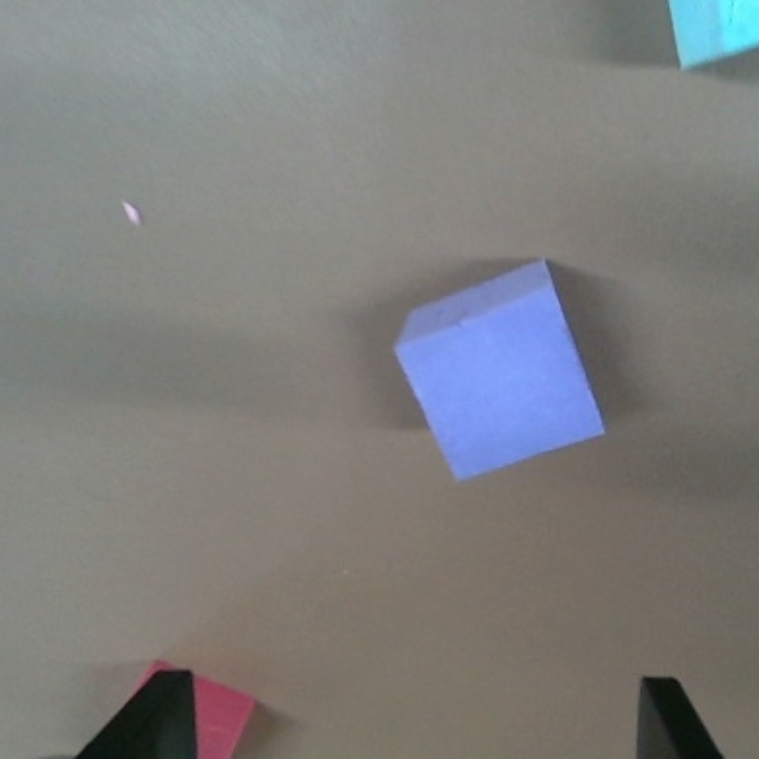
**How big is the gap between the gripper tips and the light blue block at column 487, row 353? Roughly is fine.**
approx 15 cm

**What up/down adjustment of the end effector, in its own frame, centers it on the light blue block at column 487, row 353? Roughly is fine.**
up by 8 cm

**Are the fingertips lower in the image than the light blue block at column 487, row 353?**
yes

